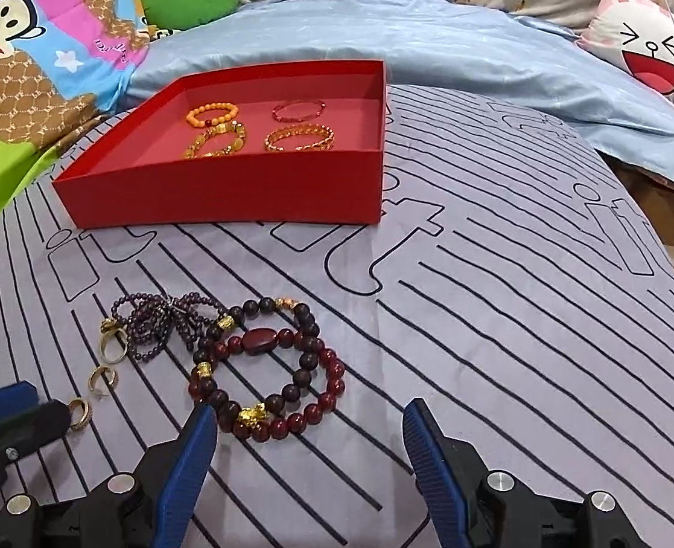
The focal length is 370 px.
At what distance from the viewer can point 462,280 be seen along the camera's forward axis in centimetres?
19.3

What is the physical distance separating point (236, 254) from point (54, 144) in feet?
1.446

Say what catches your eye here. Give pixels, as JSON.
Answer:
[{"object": "dark red bracelets", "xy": [271, 375]}]

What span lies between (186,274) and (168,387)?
2.90 inches

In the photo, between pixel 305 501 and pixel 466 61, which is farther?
pixel 466 61

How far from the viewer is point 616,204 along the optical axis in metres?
0.247

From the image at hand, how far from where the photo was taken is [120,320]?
175mm

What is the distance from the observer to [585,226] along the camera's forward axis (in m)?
0.224

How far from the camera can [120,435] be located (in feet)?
0.454

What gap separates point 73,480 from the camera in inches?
4.73

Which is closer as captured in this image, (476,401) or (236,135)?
(476,401)

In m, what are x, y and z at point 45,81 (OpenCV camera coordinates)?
(-0.462, -0.339, 0.412)

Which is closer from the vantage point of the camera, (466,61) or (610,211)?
(610,211)

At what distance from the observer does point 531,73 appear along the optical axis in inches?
17.87

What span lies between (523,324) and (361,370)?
87mm

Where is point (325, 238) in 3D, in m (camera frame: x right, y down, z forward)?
(-0.007, -0.021, 0.220)

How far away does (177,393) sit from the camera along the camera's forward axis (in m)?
0.155

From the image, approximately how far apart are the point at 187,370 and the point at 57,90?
0.599 metres
